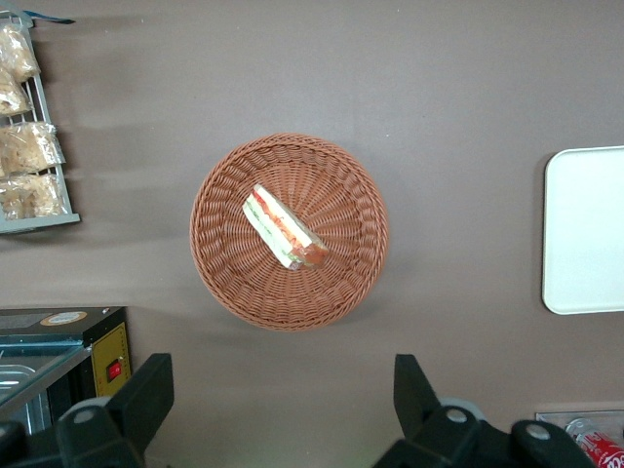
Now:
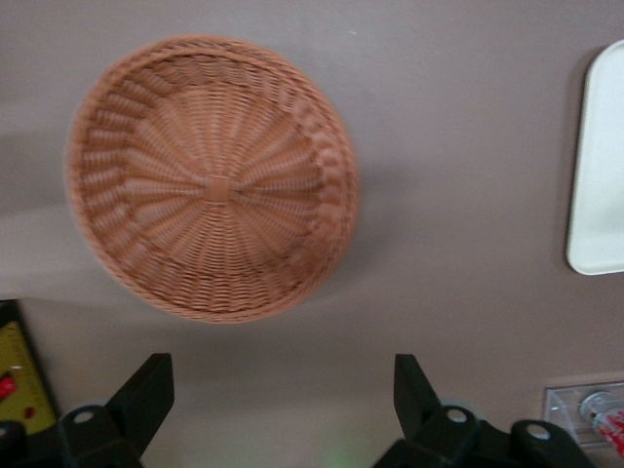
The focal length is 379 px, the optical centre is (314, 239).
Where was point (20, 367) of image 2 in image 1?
[123, 358]
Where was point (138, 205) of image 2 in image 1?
[229, 240]
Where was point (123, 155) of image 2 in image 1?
[225, 205]
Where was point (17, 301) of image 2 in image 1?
[126, 308]
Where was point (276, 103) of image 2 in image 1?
[334, 177]
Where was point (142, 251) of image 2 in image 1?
[228, 274]
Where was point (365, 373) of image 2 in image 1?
[385, 388]
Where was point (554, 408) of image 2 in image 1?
hidden
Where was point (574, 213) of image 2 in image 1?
[546, 265]
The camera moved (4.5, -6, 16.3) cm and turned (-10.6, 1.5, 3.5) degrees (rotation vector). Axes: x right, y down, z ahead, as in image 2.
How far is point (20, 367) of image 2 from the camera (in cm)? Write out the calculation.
Same point in image 1: (123, 358)
Lens distortion: small
With the camera's turn undone = (123, 358) rotated by (10.6, -1.5, -3.5) degrees = (124, 297)
Disparity in x = 124 - 20 = 104 px
Pixels from centre = 124 - 314 = -190 px
Depth = (focal length * move right - pixels from centre * move ahead) / disparity = (379 * 4.5 - (-190) * 16.3) / 104 = (1705.5 - (-3097)) / 104 = 4802.5 / 104 = 46.2 cm
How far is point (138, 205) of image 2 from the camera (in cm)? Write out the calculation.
Same point in image 1: (229, 240)
Lens distortion: small
With the camera's turn undone = (229, 240) rotated by (10.6, -1.5, -3.5) degrees = (215, 175)
Disparity in x = 215 - 138 = 77 px
Pixels from centre = 215 - 314 = -99 px
Depth = (focal length * move right - pixels from centre * move ahead) / disparity = (379 * 4.5 - (-99) * 16.3) / 77 = (1705.5 - (-1613.7)) / 77 = 3319.2 / 77 = 43.1 cm
